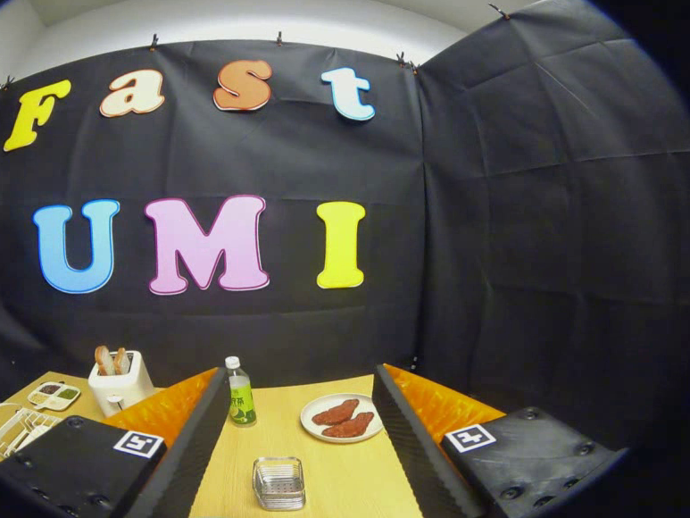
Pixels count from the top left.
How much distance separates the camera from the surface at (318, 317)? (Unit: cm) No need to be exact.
87 cm from the camera.
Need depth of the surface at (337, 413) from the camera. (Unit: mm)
590 mm from the camera.
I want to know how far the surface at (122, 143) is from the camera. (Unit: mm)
Roughly 622 mm from the viewpoint.
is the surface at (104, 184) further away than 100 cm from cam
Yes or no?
no
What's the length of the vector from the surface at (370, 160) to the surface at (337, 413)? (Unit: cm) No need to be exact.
Straight line: 87 cm.
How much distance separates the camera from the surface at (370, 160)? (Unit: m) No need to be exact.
The surface at (370, 160) sits about 0.94 m away.
